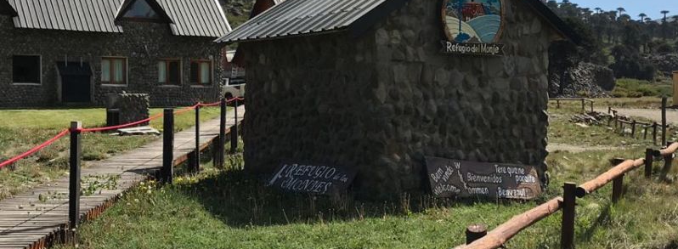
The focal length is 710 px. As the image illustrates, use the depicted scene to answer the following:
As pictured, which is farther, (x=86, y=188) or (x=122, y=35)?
(x=122, y=35)

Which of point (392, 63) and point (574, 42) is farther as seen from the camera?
point (574, 42)

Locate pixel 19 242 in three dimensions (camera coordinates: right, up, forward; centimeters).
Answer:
(-308, -114, 681)

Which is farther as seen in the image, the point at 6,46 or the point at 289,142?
the point at 6,46

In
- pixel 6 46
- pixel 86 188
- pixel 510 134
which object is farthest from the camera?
pixel 6 46

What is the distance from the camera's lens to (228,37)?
547 inches

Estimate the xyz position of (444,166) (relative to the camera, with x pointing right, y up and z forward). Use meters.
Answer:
(1.61, -0.65, 10.92)

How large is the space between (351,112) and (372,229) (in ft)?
8.95

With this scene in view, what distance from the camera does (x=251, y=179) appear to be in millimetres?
12280

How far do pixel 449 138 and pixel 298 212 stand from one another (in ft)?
9.97

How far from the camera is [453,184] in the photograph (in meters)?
10.9

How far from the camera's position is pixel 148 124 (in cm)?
2126

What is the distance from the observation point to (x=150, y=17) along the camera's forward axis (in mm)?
32907

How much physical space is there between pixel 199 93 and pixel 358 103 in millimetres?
25006

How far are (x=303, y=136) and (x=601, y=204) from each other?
189 inches

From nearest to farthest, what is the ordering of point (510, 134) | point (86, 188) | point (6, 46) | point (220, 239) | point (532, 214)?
point (532, 214)
point (220, 239)
point (86, 188)
point (510, 134)
point (6, 46)

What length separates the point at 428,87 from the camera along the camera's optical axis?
10985mm

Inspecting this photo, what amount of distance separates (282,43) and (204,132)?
693 centimetres

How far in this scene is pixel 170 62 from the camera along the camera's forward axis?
111 ft

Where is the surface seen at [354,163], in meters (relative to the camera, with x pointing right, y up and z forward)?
(0.24, -0.59, 10.78)

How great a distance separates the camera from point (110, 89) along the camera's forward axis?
3250cm

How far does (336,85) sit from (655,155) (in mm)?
5736

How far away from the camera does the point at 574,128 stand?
31217 mm
